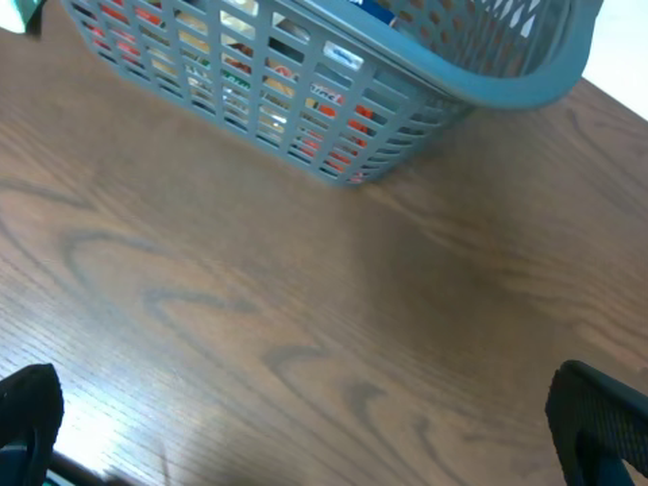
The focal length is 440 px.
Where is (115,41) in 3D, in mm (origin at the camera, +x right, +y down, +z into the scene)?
(-189, -182, 386)

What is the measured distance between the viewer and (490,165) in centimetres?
56.3

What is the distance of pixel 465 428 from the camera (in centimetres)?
47.1

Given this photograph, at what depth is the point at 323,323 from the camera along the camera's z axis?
462 mm

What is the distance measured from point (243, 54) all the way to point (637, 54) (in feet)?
1.801

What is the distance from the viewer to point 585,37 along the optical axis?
0.851 ft

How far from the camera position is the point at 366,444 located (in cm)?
44.4

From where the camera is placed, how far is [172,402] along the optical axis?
41.1cm

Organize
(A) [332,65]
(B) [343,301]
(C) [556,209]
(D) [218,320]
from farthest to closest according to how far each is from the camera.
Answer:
(C) [556,209] → (B) [343,301] → (D) [218,320] → (A) [332,65]

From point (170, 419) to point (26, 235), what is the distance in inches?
8.93

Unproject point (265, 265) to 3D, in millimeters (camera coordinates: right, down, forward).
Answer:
(-62, 24, 463)

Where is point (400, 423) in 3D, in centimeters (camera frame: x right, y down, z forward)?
(7.9, 18.7, 45.7)

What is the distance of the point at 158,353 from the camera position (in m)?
0.418

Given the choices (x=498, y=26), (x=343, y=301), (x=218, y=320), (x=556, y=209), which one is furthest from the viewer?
(x=556, y=209)

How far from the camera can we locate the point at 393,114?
30.2cm

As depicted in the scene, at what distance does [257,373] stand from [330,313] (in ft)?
0.317

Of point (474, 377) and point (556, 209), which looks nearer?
point (474, 377)

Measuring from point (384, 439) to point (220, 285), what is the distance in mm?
229

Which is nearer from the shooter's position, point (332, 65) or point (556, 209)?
point (332, 65)

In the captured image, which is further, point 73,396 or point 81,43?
point 81,43

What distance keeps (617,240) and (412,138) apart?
1.338 ft

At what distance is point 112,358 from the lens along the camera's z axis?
1.337ft

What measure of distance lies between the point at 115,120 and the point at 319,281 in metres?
0.280
